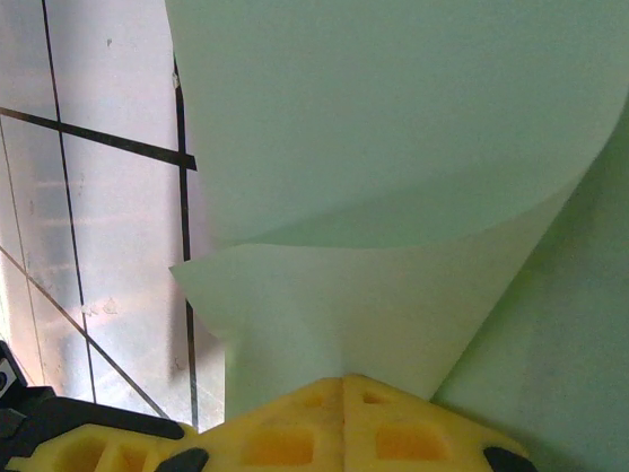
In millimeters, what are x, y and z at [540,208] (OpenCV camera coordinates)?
(31, -4, 60)

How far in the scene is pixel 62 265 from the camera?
22.7 centimetres

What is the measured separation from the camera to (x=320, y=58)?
83 millimetres

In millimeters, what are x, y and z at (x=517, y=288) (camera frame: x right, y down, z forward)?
(30, 8, 64)

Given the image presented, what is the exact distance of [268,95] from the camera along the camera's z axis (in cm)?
9.5

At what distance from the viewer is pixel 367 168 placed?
0.08 meters

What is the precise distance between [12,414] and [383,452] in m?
0.10

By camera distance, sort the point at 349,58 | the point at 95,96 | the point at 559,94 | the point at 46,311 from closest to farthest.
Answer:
the point at 559,94, the point at 349,58, the point at 95,96, the point at 46,311

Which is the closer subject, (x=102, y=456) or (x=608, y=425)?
(x=608, y=425)

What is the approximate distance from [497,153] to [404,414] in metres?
0.04

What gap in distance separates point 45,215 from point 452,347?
0.745 feet

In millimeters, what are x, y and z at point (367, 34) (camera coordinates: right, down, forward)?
(9, -34, 74)

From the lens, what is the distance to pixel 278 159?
96mm

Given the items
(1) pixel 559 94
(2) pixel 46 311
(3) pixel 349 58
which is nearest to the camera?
(1) pixel 559 94

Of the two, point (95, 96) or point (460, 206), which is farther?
point (95, 96)

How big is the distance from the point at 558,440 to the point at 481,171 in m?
0.04

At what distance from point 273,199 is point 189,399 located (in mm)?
89

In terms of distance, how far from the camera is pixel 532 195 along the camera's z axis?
0.06 metres

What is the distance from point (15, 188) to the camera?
26.6cm

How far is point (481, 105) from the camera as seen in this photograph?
6.3 centimetres

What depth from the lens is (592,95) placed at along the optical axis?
0.05 m

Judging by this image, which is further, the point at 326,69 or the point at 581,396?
the point at 326,69

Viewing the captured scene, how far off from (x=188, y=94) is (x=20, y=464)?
3.87 inches
